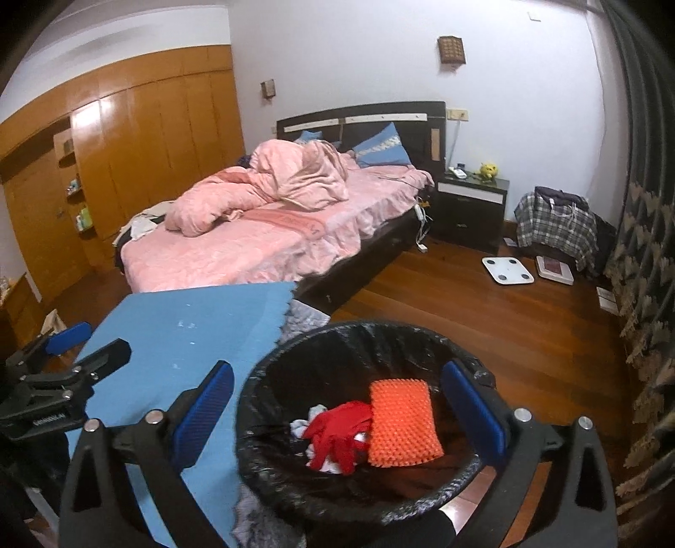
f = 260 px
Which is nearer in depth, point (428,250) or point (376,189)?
point (376,189)
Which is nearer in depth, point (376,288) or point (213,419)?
point (213,419)
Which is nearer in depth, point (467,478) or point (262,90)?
point (467,478)
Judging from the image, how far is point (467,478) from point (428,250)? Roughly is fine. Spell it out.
five feet
